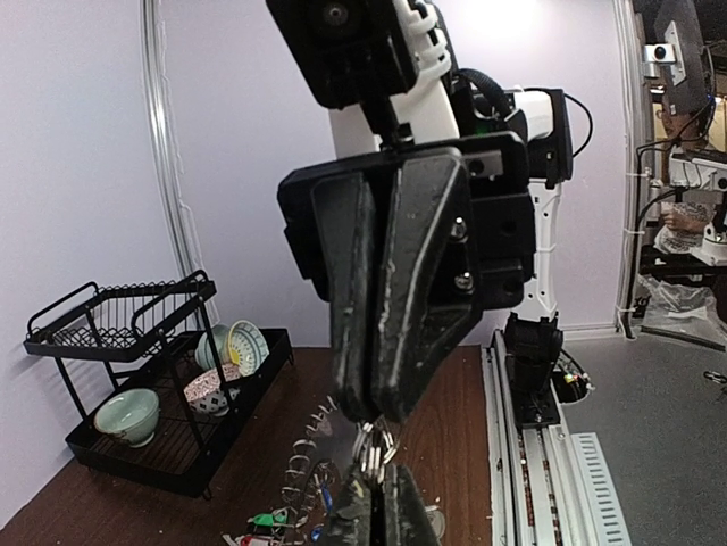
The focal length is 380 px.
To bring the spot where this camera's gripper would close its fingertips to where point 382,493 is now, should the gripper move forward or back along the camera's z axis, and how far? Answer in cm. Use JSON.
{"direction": "back", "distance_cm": 1.7}

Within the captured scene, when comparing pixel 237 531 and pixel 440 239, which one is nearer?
pixel 440 239

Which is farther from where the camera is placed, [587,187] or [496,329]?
[496,329]

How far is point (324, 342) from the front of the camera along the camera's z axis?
0.888 metres

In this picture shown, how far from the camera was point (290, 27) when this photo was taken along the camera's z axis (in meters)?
0.091

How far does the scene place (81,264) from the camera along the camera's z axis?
58.3cm

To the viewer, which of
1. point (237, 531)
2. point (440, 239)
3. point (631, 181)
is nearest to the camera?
point (440, 239)

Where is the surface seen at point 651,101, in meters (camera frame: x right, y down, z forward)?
(0.536, -0.352, 0.549)

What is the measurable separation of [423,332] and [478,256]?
46 mm

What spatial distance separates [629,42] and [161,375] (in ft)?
3.801

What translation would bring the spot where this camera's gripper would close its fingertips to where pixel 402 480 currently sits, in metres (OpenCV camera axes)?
(0.006, -0.006, -0.012)

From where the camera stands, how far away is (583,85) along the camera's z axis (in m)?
0.580

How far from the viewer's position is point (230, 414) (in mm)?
526

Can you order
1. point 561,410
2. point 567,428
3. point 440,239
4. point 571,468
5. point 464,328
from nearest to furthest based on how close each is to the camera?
point 440,239 → point 464,328 → point 571,468 → point 567,428 → point 561,410

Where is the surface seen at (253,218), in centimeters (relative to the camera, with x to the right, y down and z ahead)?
(-27.1, -14.6, 82.2)

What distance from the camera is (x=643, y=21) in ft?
1.601

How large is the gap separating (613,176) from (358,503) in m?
0.773

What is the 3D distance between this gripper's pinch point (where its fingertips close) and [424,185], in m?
0.085

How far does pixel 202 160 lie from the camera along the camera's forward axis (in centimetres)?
79.5

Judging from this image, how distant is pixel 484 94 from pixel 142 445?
65.3 cm

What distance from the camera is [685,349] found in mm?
587

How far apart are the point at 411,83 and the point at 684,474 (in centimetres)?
55.5

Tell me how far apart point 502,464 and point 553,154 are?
0.410m

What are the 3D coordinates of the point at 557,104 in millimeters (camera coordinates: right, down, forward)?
(220, -217, 391)

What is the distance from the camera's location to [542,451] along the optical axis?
1.525 ft

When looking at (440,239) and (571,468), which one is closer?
(440,239)

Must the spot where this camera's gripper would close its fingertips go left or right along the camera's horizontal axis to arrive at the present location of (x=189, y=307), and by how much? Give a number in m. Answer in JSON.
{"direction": "left", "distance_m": 0.246}
